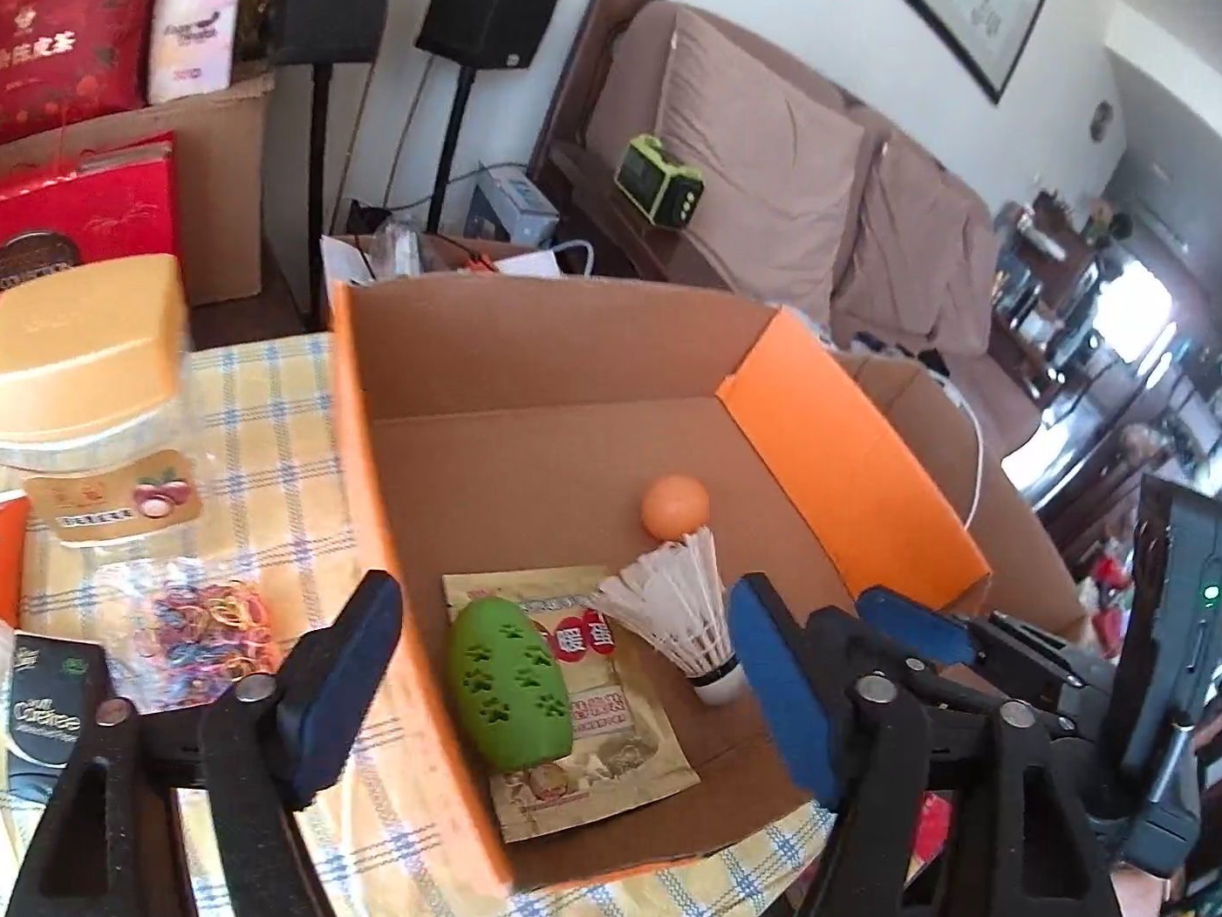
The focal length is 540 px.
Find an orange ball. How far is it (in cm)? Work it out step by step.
Location: (677, 502)
Endpoints: (640, 511), (709, 505)
Apparent size = √((709 − 640)² + (511 − 505)²) = 69 px
Actual size ≈ 3.8 cm
Distance from the camera = focal length × actual size ÷ apparent size = 540 × 3.8 ÷ 69 = 29.7 cm
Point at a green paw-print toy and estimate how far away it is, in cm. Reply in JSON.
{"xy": [510, 683], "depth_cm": 18.8}
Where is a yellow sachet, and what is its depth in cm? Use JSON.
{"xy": [611, 749], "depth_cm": 20.5}
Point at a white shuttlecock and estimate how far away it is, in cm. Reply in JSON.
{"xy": [680, 606], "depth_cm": 22.8}
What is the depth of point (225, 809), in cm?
4.6
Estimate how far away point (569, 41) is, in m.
0.816
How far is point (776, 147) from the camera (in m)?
0.821
